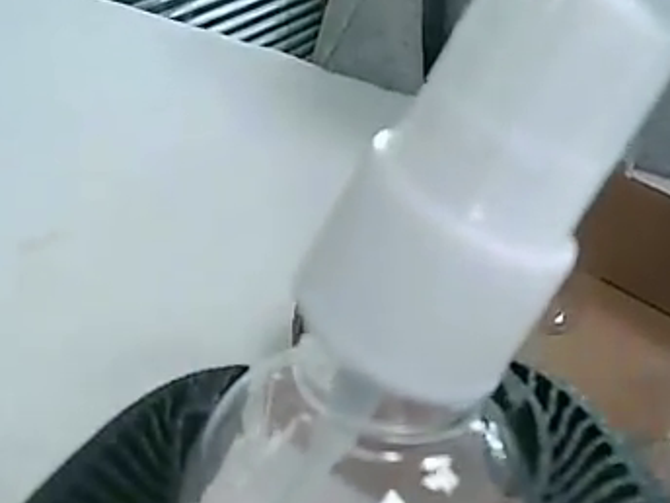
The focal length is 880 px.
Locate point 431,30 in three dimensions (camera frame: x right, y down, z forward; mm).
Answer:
(57, -130, 513)

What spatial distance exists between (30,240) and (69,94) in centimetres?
14.8

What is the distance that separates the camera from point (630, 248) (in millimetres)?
371

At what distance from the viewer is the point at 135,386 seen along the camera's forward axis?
1.047 feet

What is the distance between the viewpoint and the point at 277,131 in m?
0.487

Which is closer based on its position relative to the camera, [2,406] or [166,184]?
[2,406]

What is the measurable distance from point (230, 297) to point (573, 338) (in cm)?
14.1

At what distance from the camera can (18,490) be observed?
11.02 inches

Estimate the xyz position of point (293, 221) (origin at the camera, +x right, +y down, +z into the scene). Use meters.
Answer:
(-0.020, -0.014, 0.414)

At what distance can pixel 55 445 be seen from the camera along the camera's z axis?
296 millimetres

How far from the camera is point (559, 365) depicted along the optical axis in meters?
0.340

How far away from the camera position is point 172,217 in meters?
0.410

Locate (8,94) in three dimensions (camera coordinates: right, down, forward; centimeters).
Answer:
(-18.2, -8.8, 50.2)

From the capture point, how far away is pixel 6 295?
357mm

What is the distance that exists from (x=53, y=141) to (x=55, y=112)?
33mm

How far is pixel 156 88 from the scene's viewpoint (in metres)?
0.522

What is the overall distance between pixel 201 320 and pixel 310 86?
0.229 meters

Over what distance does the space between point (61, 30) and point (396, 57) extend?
0.736ft

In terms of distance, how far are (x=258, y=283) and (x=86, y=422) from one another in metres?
0.097
